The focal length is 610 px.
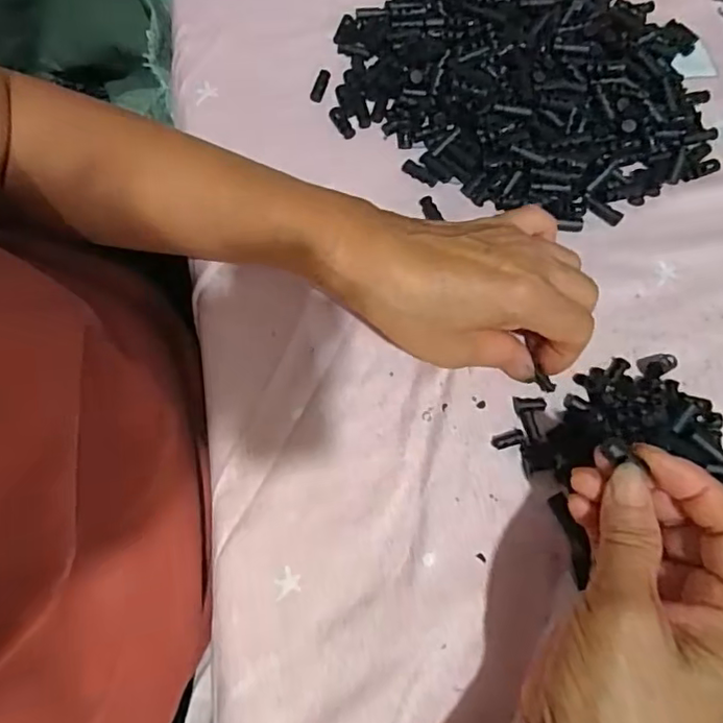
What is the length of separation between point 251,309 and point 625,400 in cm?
21.6

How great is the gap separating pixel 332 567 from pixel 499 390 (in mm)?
128

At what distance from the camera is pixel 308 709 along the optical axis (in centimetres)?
29.9

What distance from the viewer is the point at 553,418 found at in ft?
1.128

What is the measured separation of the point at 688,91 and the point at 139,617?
0.454 meters

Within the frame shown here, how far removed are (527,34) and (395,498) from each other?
0.318 meters

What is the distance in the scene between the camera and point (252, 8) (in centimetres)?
43.4

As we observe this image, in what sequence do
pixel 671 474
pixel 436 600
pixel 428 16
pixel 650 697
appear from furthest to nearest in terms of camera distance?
pixel 428 16, pixel 436 600, pixel 671 474, pixel 650 697

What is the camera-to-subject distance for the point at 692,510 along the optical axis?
256 mm

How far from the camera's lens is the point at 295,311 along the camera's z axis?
0.362 meters

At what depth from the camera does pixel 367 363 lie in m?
0.355

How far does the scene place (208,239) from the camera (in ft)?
1.007

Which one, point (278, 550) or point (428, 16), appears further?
point (428, 16)

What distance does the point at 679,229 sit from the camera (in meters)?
0.382

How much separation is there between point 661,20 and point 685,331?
0.246 metres

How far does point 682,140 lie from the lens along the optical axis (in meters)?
0.390

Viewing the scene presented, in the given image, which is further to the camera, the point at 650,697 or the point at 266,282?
the point at 266,282

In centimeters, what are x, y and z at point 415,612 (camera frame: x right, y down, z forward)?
(2.5, 11.8, 31.3)

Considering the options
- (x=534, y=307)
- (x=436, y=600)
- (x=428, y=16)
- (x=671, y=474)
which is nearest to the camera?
(x=671, y=474)

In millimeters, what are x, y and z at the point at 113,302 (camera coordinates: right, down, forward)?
(-149, -37, 358)

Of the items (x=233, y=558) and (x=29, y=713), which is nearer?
(x=29, y=713)

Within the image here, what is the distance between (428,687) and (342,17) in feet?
1.410

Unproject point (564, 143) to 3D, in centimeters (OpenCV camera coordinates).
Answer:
(12.9, -13.9, 37.5)
